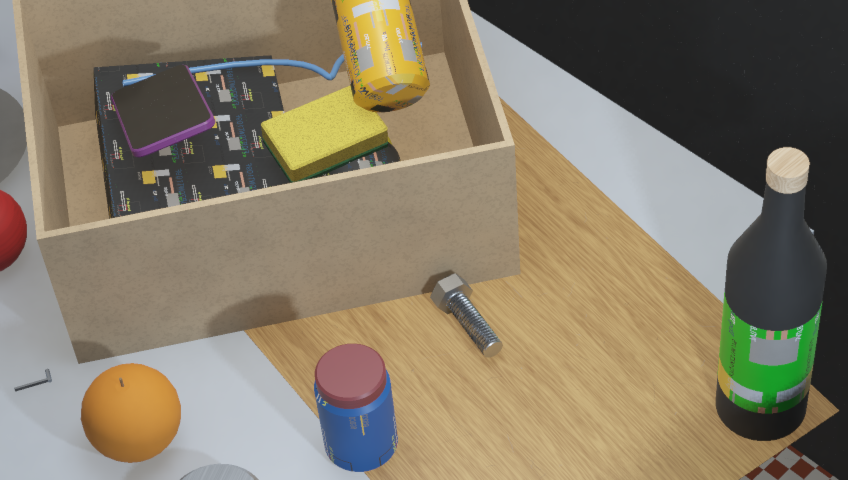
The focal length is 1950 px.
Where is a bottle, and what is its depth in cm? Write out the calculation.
Pixel: (771, 310)
Edge pixels: (725, 287), (821, 300)
Span in pixels = √((821 - 725)² + (300 - 287)²) = 97 px
Actual span ≈ 7.4 cm
Depth = focal length · actual span / span in pixels = 1950 · 7.4 / 97 = 148.8 cm
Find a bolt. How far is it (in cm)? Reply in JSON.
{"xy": [466, 313], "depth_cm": 169.6}
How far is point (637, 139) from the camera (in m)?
1.848
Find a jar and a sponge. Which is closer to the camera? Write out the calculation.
Jar: pixel (355, 407), depth ≈ 155.2 cm
Sponge: pixel (323, 136), depth ≈ 171.2 cm
Compare the depths: 155.2 < 171.2
Closer: jar
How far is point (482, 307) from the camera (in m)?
1.728
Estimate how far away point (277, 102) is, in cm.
181.9
